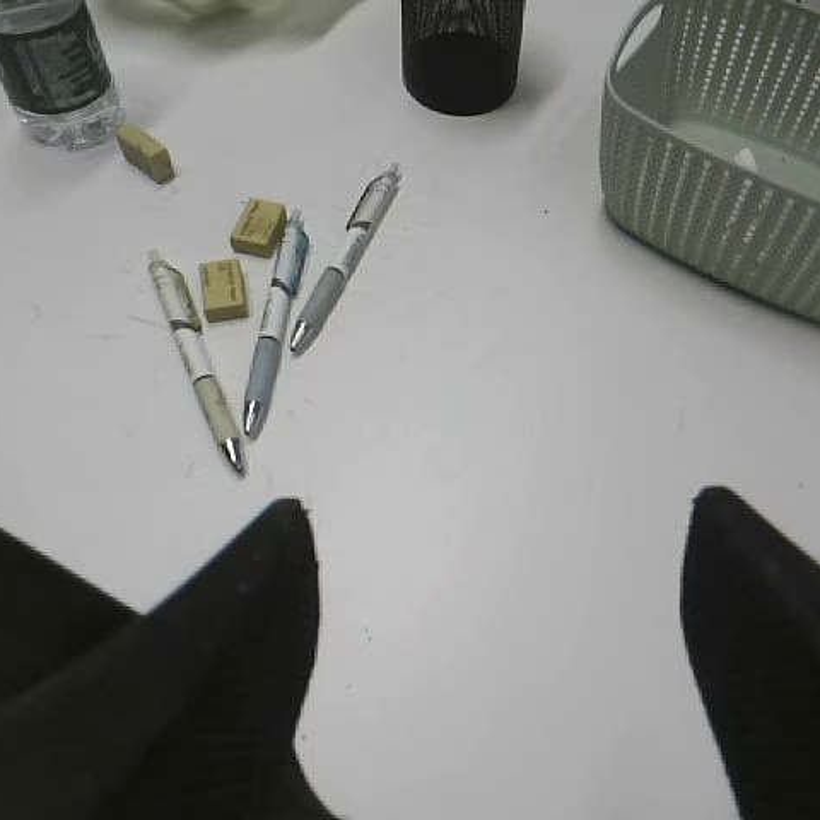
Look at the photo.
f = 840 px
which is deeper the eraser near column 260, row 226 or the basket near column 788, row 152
The basket is the farther one.

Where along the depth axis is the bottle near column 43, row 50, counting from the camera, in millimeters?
I'd estimate 450 millimeters.

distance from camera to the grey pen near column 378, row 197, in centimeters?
The grey pen near column 378, row 197 sits about 49 centimeters away.

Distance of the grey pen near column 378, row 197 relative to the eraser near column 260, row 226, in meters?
I get 0.07 meters.

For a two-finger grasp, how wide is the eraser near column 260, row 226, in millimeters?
Approximately 25 millimeters.

